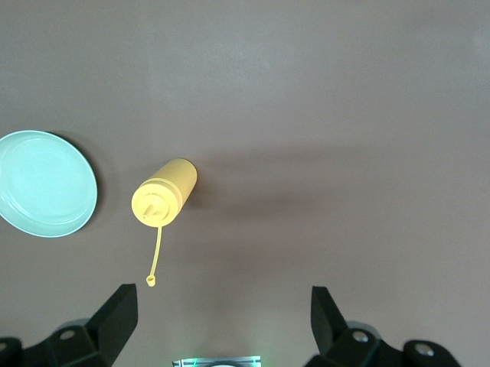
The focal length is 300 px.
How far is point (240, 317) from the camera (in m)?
0.634
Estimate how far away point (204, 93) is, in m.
0.507
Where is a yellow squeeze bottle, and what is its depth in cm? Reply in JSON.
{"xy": [161, 198], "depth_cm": 38.0}
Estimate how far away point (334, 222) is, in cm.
57.4
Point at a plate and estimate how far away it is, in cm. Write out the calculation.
Position in the image: (48, 183)
Opposite edges: (48, 133), (48, 237)
Size in the image = 237 - 133 = 104 px
Real size ≈ 19.7 cm
Distance from the camera = focal length · real size / size in the image = 300 · 19.7 / 104 = 56.8 cm
